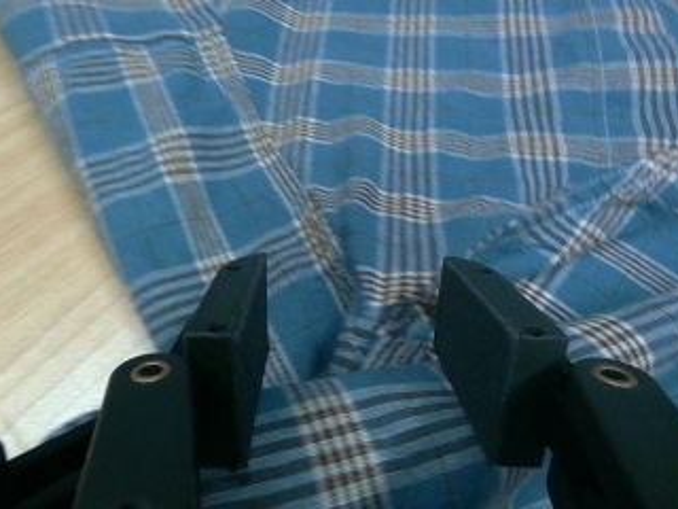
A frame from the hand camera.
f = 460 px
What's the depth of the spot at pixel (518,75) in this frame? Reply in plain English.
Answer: It's roughly 193 mm from the lens.
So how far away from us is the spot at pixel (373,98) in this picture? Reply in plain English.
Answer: Around 179 mm.
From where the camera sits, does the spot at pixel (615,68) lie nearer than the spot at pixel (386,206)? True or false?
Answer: false
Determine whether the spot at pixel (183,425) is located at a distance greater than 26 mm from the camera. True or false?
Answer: true
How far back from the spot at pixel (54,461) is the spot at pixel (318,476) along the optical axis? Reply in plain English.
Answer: That's about 26 mm.
